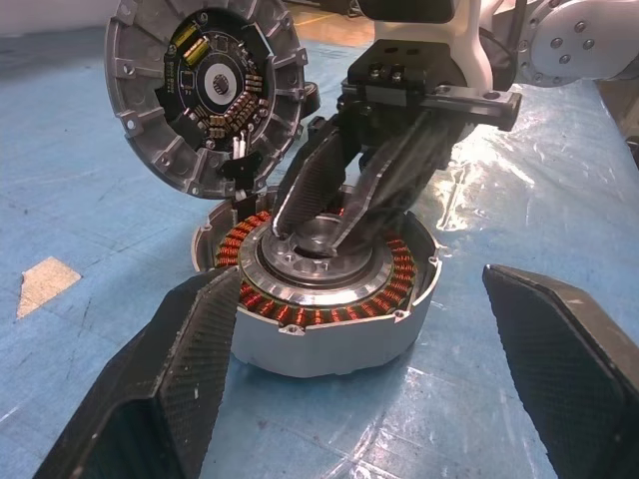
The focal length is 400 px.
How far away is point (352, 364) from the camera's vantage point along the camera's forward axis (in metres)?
0.14

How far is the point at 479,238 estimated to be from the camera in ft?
0.74

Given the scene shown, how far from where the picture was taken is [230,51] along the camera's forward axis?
0.533 feet

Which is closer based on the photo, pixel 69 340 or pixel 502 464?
pixel 502 464

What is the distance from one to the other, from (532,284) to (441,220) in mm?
160

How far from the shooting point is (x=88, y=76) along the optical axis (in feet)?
1.38

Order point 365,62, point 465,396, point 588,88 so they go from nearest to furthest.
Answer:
point 465,396 → point 365,62 → point 588,88

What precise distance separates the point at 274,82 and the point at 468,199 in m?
0.15

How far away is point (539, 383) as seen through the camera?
0.08 metres

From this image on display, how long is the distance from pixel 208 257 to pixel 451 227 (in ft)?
0.47

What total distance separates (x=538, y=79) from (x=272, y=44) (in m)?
0.17

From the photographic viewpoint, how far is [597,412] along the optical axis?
0.06 meters

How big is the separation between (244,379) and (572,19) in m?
0.24

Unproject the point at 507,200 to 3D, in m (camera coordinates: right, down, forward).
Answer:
(0.125, -0.030, 0.263)

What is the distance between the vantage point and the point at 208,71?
15.7cm

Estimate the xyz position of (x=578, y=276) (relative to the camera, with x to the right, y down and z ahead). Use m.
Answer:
(0.134, 0.017, 0.204)

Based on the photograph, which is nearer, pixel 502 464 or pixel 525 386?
pixel 525 386

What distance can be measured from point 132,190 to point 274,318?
0.520 feet

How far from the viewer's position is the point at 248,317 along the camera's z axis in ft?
0.41

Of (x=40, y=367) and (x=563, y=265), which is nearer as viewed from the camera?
(x=40, y=367)

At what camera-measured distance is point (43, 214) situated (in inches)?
8.51

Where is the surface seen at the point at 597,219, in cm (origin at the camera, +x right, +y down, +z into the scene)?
(17.8, -1.7, 25.2)

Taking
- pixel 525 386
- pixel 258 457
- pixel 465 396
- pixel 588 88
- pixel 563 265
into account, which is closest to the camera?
pixel 525 386
